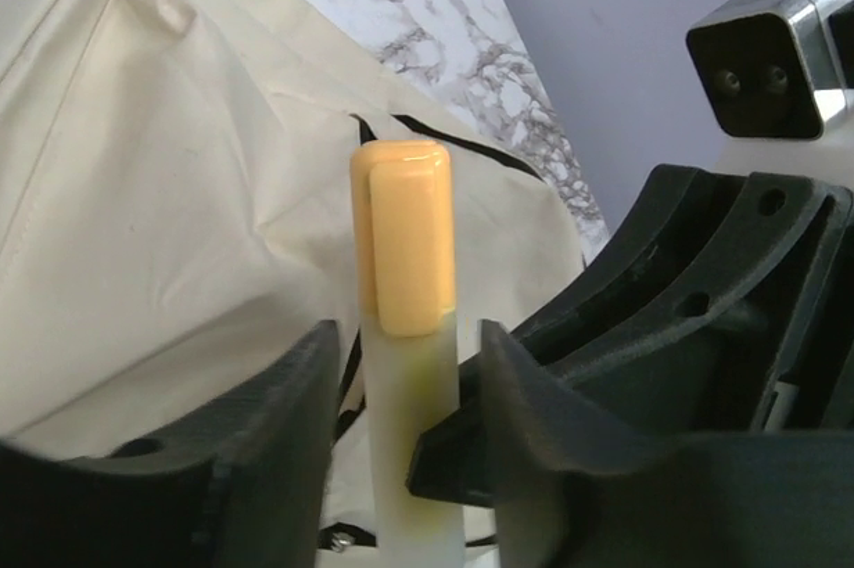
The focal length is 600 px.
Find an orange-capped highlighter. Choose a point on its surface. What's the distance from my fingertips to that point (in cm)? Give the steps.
Where the fingertips would meet: pixel (408, 333), depth ≈ 14.9 cm
Orange-capped highlighter: pixel (401, 173), depth ≈ 13.5 cm
Ahead = object depth - fingertip depth = 13.5 - 14.9 = -1.4 cm
Right of the fingertips ≈ -0.1 cm
Down from the fingertips ≈ -3.8 cm
Distance = √(ahead² + right² + down²) = √((-1.4)² + (-0.1)² + (-3.8)²) = 4.1 cm
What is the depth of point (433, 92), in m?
0.563
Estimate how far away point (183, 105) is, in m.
0.262
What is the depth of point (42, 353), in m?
0.235
